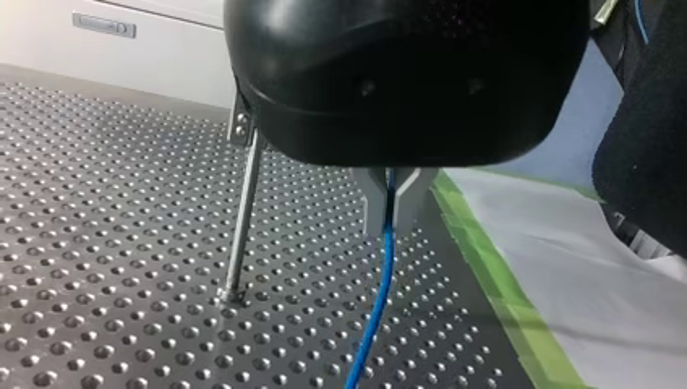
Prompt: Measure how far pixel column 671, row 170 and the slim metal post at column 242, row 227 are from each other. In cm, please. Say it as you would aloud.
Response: sixty-one centimetres

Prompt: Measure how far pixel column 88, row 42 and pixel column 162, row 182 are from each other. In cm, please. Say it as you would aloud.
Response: seventy-six centimetres

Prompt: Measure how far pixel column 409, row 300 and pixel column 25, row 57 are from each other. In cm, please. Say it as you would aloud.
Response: one hundred three centimetres

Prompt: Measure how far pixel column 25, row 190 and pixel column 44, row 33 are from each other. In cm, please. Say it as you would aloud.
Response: eighty-one centimetres

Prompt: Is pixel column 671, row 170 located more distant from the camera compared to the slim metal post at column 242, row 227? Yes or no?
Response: yes

